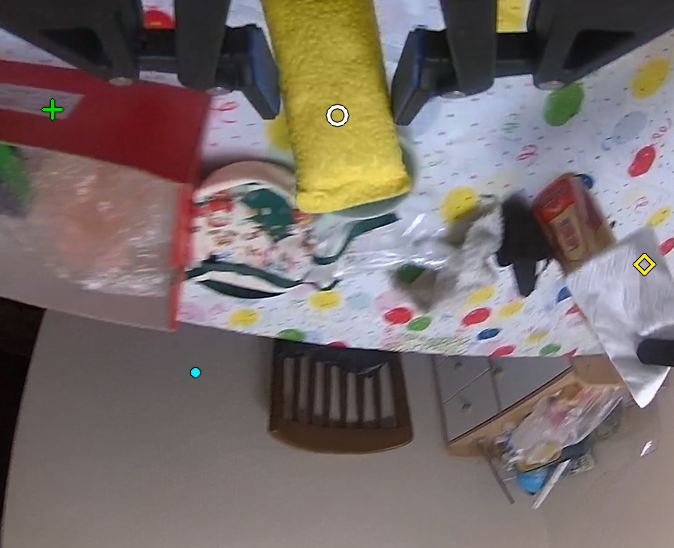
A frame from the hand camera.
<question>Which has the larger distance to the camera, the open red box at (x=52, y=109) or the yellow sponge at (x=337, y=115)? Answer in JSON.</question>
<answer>{"estimate": "open red box"}</answer>
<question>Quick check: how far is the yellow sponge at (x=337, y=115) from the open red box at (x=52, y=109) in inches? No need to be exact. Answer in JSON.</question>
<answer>{"estimate_in": 10}</answer>
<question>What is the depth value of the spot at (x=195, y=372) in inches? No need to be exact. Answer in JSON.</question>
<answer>{"estimate_in": 50}</answer>
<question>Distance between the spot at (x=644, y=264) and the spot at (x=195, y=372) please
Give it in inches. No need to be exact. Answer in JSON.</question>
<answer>{"estimate_in": 49}</answer>
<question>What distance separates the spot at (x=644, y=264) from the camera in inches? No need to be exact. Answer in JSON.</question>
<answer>{"estimate_in": 9}</answer>
